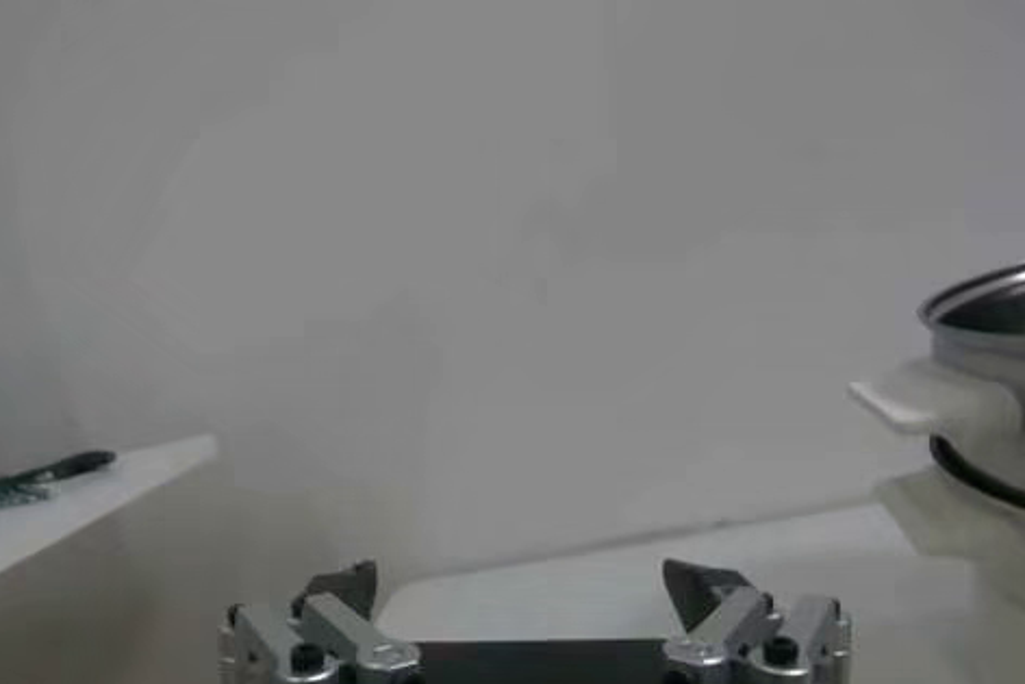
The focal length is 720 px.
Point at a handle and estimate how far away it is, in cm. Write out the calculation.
Pixel: (928, 400)
Edges: (849, 389), (1020, 408)
Size in the image = √((1020 - 849)² + (408 - 389)²) = 172 px
Actual size ≈ 8.0 cm
Depth = focal length × actual size / size in the image = 720 × 8.0 / 172 = 33.5 cm
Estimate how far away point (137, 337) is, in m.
0.750
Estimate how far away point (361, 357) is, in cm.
71.6
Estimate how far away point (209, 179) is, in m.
0.697
